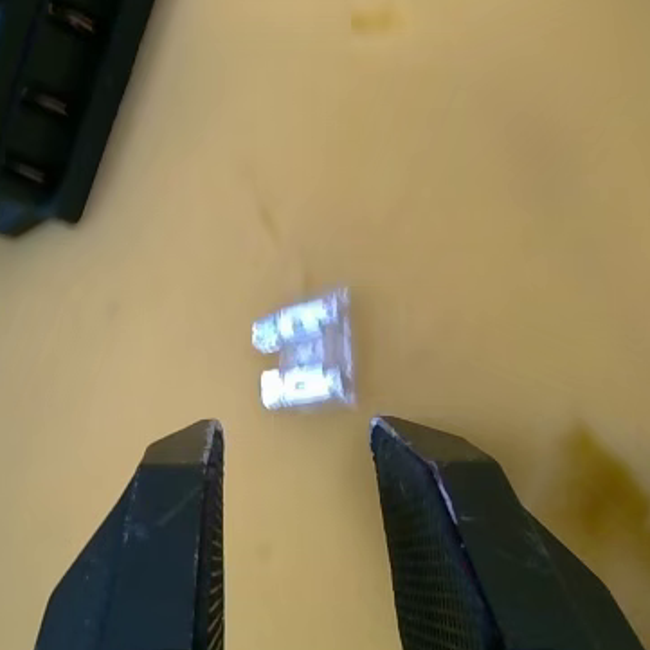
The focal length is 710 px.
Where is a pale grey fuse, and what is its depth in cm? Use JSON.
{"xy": [306, 353], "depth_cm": 11.5}
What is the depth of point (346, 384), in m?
0.110
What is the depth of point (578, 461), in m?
0.088
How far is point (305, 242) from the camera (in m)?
0.120
